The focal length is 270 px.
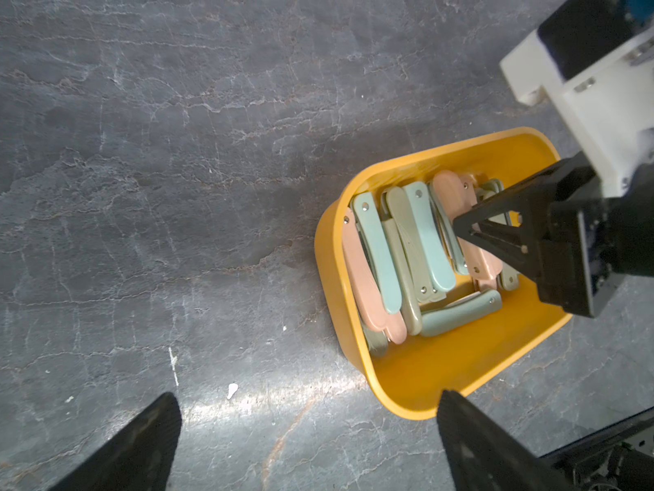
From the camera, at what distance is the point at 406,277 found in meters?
0.237

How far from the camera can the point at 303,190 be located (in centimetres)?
22.9

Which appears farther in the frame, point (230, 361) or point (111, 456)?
point (230, 361)

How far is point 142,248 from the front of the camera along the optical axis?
178mm

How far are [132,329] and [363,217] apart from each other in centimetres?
18.4

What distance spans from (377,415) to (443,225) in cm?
17.5

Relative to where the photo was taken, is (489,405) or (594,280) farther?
(489,405)

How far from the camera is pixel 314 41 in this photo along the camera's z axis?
0.240 m

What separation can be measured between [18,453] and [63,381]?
0.041 m

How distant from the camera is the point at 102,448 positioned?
6.4 centimetres

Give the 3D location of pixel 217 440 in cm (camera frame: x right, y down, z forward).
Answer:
(-8.0, 13.2, 19.1)

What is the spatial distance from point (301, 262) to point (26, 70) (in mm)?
211

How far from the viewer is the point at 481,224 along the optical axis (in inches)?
9.42

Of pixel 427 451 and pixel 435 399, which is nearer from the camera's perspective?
pixel 435 399

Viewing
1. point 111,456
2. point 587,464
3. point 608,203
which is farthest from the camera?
point 587,464

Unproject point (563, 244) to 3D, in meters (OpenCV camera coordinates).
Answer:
(0.129, 0.000, 0.160)

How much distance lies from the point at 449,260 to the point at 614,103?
158 millimetres

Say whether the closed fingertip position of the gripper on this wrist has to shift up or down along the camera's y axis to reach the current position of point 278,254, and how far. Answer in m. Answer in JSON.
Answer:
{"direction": "up", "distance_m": 0.044}

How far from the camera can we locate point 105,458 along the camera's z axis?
0.061 metres

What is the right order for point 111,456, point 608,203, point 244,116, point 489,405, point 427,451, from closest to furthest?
point 111,456, point 608,203, point 244,116, point 427,451, point 489,405

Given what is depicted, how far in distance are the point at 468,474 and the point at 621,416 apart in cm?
52.1

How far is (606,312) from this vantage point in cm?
40.8

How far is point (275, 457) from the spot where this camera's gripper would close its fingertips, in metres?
0.156

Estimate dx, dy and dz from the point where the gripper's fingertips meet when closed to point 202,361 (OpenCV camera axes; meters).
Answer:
(-0.083, 0.026, 0.096)

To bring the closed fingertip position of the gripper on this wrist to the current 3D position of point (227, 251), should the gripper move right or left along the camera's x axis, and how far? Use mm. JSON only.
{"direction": "left", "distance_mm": 69}

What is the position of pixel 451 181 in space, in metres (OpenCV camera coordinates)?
(0.112, -0.054, 0.259)

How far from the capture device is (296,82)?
231mm
